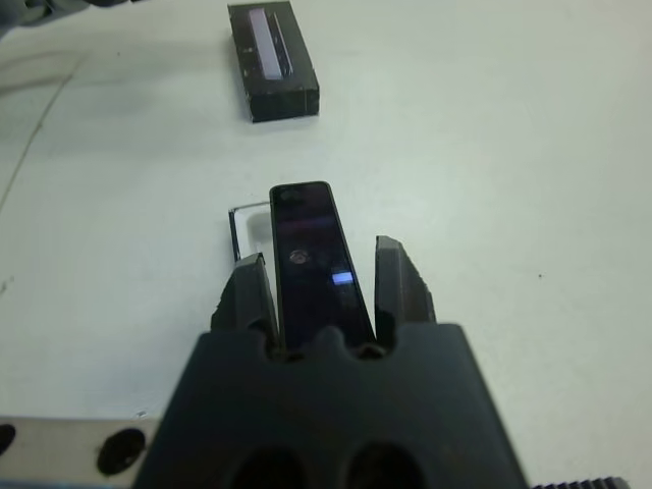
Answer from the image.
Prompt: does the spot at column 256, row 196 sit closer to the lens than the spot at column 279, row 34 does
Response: yes

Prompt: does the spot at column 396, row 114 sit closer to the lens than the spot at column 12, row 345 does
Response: no

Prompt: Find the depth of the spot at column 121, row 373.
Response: ~165 mm

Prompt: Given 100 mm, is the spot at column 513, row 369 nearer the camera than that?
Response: no

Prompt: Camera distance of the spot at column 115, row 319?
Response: ~176 mm

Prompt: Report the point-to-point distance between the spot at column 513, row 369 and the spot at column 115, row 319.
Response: ~237 mm

